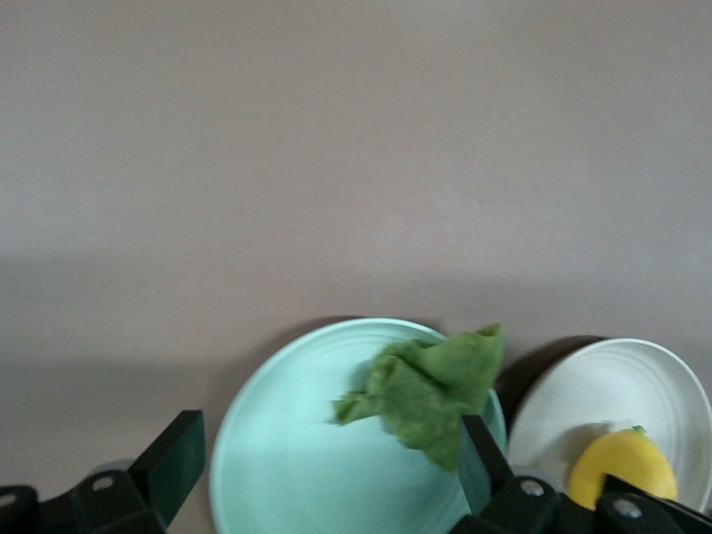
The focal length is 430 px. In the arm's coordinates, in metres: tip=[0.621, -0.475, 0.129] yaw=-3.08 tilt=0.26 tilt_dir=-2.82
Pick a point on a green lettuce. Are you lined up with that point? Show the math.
Green lettuce: pixel (421, 384)
Going straight down, the gripper lands at: (297, 364)
Offset right in the image: about 0.080 m
Offset up in the image: about -0.016 m
Image right, in the arm's axes = (cos(yaw), sin(yaw)) = (cos(-3.08), sin(-3.08)) = (-0.998, -0.062)
Image up, in the arm's axes = (-sin(yaw), cos(yaw)) = (0.062, -0.998)
Move = offset right * image right + offset up * image up = 0.080 * (-0.998, -0.062) + (-0.016) * (0.062, -0.998) = (-0.081, 0.011) m
New position = tip + move = (0.621, -0.475) + (-0.081, 0.011) = (0.540, -0.464) m
Distance to move = sqrt((-0.081)^2 + 0.011^2) = 0.082 m
Lined up (within 0.02 m)? 0.082 >= 0.02, so no
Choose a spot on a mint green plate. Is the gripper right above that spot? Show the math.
Mint green plate: pixel (293, 472)
Going straight down, the gripper lands at: (297, 364)
Offset right in the image: about -0.005 m
Offset up in the image: about -0.075 m
Image right, in the arm's axes = (cos(yaw), sin(yaw)) = (cos(-3.08), sin(-3.08)) = (-0.998, -0.062)
Image up, in the arm's axes = (-sin(yaw), cos(yaw)) = (0.062, -0.998)
Move = offset right * image right + offset up * image up = -0.005 * (-0.998, -0.062) + (-0.075) * (0.062, -0.998) = (0.000, 0.075) m
New position = tip + move = (0.621, -0.475) + (0.000, 0.075) = (0.621, -0.400) m
Distance to move = sqrt(0.000^2 + 0.075^2) = 0.075 m
Lined up (within 0.02 m)? 0.075 >= 0.02, so no
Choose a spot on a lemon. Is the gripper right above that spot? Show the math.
Lemon: pixel (626, 455)
Going straight down, the gripper lands at: (297, 364)
Offset right in the image: about 0.246 m
Offset up in the image: about -0.086 m
Image right, in the arm's axes = (cos(yaw), sin(yaw)) = (cos(-3.08), sin(-3.08)) = (-0.998, -0.062)
Image up, in the arm's axes = (-sin(yaw), cos(yaw)) = (0.062, -0.998)
Move = offset right * image right + offset up * image up = 0.246 * (-0.998, -0.062) + (-0.086) * (0.062, -0.998) = (-0.251, 0.071) m
New position = tip + move = (0.621, -0.475) + (-0.251, 0.071) = (0.370, -0.404) m
Distance to move = sqrt((-0.251)^2 + 0.071^2) = 0.261 m
Lined up (within 0.02 m)? 0.261 >= 0.02, so no
